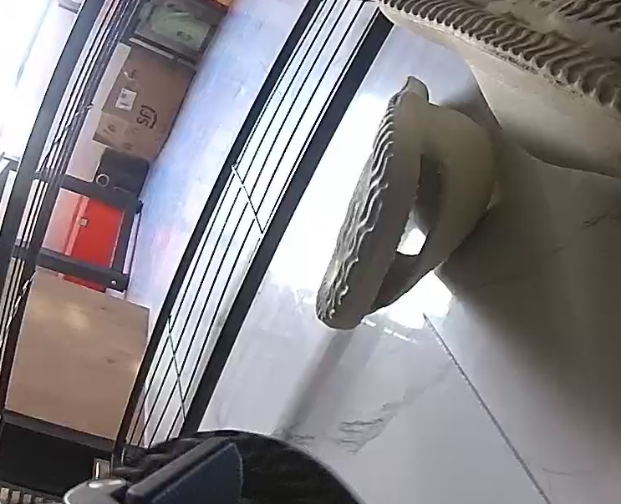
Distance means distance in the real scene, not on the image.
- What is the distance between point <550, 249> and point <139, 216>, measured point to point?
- about 263.6cm
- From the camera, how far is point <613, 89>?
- about 16.2cm
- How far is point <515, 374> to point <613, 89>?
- about 16.0cm
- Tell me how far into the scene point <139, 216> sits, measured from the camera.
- about 276.5cm
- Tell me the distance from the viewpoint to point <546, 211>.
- about 30.1cm
